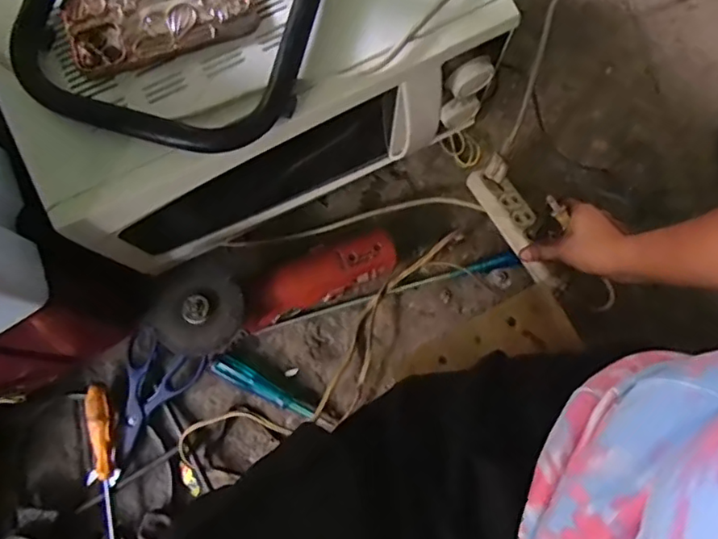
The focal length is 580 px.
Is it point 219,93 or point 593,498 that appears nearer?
point 593,498

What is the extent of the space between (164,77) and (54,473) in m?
0.500

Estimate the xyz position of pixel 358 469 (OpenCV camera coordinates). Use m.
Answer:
(0.000, 0.123, 0.357)

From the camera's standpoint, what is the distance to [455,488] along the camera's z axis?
34.4cm

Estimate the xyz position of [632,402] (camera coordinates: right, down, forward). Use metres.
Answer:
(0.151, 0.074, 0.320)

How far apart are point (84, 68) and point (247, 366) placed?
36.7 cm

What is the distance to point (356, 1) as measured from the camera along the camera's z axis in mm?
520

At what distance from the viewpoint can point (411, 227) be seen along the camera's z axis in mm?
736

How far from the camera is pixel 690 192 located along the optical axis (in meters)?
0.751

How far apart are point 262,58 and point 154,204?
16.1cm

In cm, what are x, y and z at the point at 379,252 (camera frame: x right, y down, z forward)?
(2.4, -2.1, 68.4)

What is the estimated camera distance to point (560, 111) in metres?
0.774

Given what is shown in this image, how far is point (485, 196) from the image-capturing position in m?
0.713

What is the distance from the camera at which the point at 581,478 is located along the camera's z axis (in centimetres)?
30.3

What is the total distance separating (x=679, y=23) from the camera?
2.601 ft

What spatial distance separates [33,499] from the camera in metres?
0.682

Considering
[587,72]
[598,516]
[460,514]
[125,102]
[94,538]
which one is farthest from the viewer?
[587,72]

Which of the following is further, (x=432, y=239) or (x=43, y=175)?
(x=432, y=239)

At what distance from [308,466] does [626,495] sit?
177 mm

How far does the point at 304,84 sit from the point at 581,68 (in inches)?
18.27

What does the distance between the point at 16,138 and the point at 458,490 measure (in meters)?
0.469

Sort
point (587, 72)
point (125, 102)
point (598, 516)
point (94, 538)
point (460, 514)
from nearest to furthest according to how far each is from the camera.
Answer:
point (598, 516), point (460, 514), point (125, 102), point (94, 538), point (587, 72)

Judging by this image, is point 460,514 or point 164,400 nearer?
point 460,514
